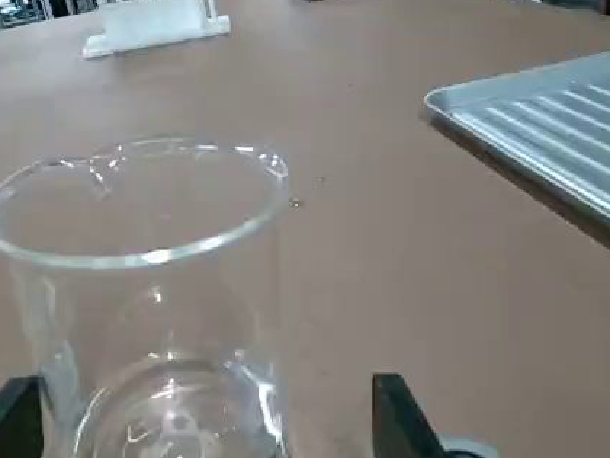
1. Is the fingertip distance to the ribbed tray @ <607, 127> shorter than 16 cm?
No.
